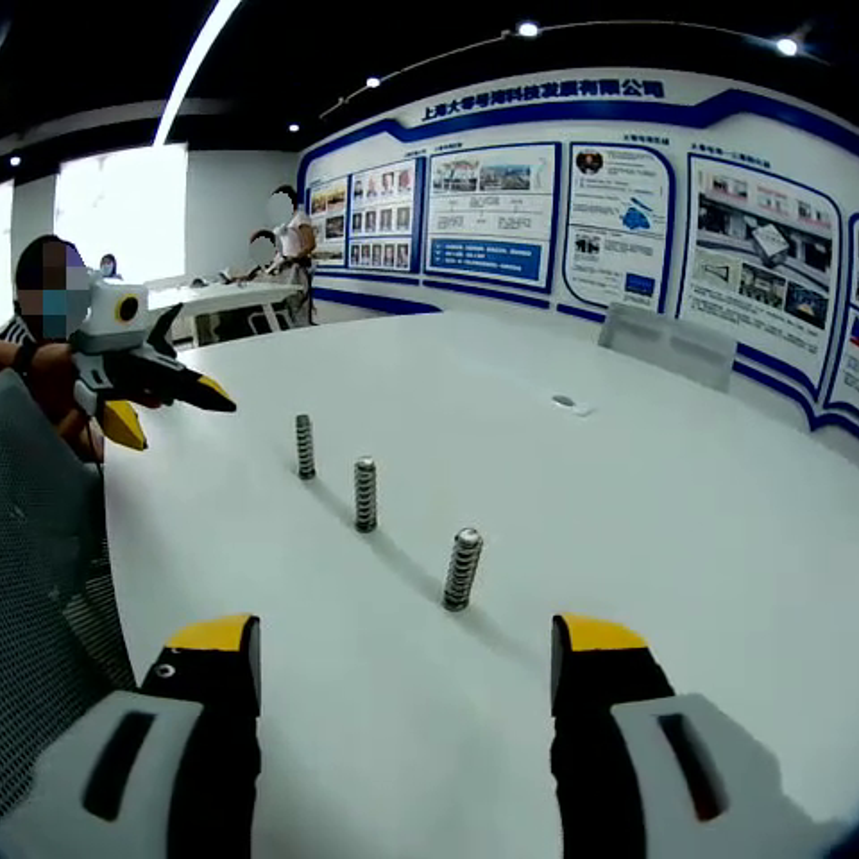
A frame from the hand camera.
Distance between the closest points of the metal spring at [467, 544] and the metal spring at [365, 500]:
7.9 centimetres
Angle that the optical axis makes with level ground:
26°
